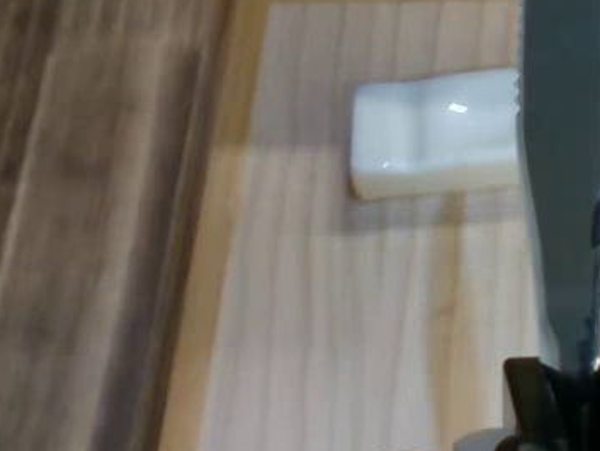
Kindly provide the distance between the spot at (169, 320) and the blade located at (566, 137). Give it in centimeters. 15.7
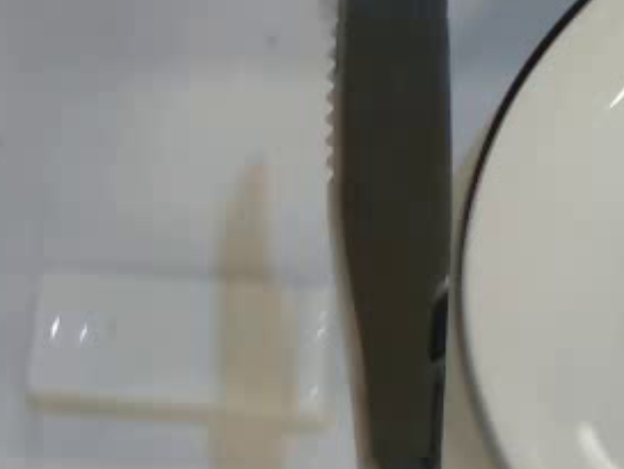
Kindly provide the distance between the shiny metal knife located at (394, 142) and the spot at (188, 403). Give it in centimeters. 17.5
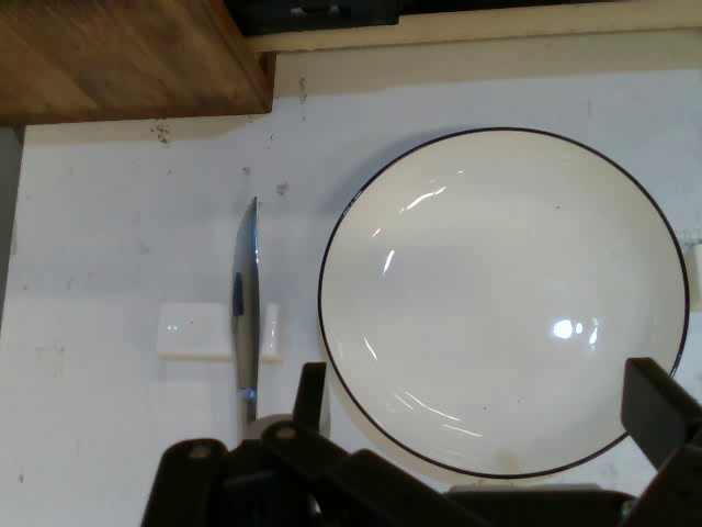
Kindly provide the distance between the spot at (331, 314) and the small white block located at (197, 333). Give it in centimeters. 8.2
